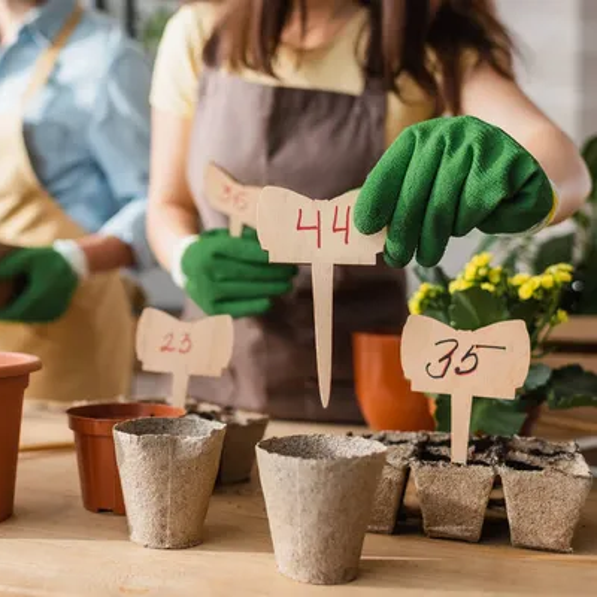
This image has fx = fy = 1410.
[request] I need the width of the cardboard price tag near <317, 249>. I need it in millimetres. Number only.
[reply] 79
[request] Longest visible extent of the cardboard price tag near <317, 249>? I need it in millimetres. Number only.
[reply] 143
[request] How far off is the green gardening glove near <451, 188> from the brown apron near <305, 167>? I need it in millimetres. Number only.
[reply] 560
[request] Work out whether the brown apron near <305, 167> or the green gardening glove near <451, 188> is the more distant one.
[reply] brown apron
